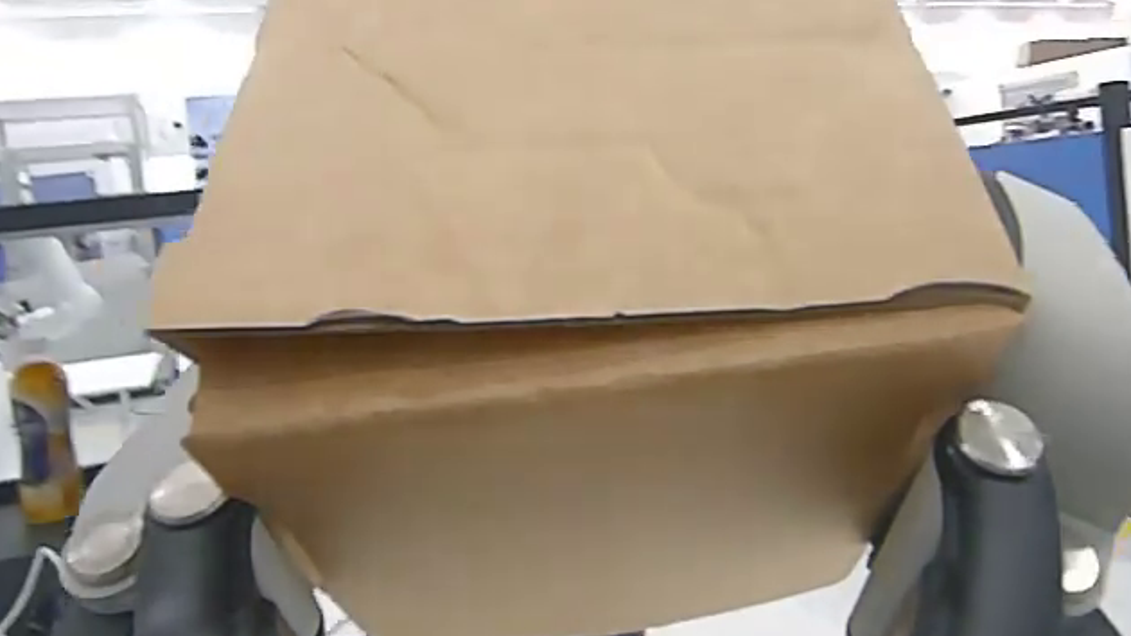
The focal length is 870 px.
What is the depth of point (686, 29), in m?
0.106
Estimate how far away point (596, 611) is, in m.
0.117
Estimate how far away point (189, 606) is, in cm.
7.6
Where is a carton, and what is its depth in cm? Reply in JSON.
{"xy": [577, 171], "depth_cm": 9.3}
